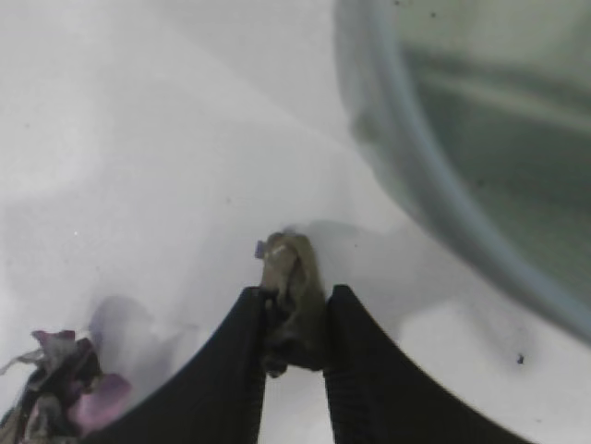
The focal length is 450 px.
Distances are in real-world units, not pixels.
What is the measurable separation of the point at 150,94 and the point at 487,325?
114 mm

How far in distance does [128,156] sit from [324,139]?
0.054 meters

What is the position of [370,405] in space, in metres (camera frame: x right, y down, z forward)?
(0.011, 0.030, 0.069)

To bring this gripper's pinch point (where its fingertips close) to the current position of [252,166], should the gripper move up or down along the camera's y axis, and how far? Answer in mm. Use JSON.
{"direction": "up", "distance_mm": 36}

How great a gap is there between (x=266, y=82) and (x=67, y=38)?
55 mm

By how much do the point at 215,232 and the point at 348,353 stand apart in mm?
54

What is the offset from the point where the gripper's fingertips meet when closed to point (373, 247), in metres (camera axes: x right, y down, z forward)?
(0.023, -0.013, 0.006)

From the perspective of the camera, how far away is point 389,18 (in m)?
0.119

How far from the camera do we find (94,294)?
0.418 ft

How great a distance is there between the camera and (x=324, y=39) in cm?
12.4

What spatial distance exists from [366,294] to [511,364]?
0.046 meters

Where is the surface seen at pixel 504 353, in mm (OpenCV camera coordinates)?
(59, 42, 129)

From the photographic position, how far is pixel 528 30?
0.396 feet

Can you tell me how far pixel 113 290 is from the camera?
0.127 m

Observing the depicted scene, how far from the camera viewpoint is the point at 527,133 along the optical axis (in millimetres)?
122

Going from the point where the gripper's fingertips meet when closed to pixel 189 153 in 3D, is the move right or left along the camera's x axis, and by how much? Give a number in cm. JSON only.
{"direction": "left", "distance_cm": 2.9}

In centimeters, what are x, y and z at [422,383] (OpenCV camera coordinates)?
(2.1, 2.9, 7.5)

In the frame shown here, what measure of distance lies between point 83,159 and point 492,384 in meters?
0.131

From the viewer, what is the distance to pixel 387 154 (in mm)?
125

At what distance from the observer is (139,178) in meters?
0.126

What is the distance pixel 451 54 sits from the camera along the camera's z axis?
0.121 m

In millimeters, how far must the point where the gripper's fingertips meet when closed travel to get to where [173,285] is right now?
34
